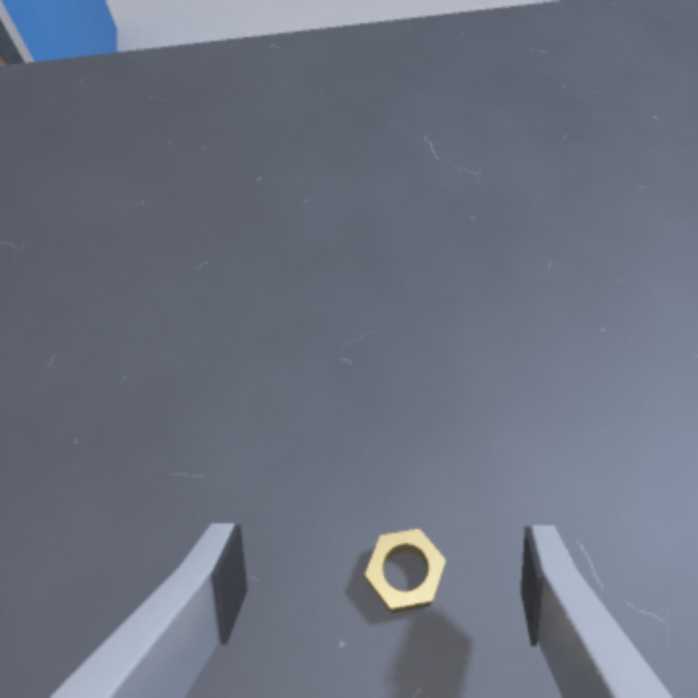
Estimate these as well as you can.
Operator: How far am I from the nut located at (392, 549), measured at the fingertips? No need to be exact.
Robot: ~3 centimetres
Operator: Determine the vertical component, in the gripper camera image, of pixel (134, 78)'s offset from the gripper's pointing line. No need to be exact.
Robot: Up 12 centimetres
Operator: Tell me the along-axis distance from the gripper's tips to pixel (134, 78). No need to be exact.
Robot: ~19 centimetres
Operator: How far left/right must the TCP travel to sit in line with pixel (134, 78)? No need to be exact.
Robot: Left 12 centimetres
